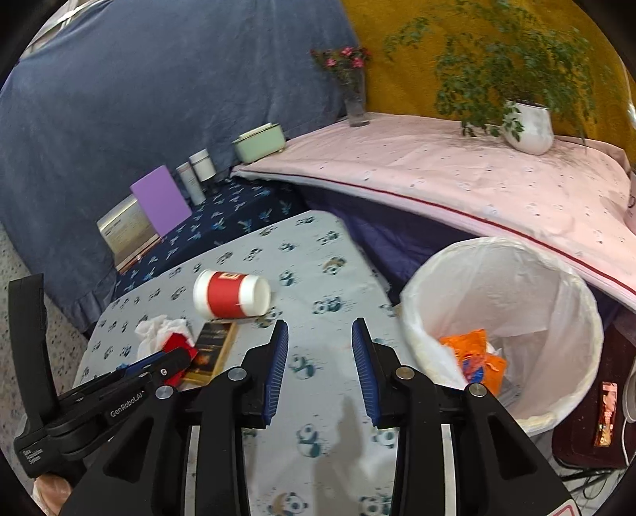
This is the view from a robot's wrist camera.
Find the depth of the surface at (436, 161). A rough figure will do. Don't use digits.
Forty-seven centimetres.
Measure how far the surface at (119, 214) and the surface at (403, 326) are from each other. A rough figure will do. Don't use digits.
One hundred four centimetres.
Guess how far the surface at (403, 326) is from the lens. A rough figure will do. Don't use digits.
Twenty-three centimetres.
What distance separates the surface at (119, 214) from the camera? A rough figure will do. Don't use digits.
Seventy-two centimetres.
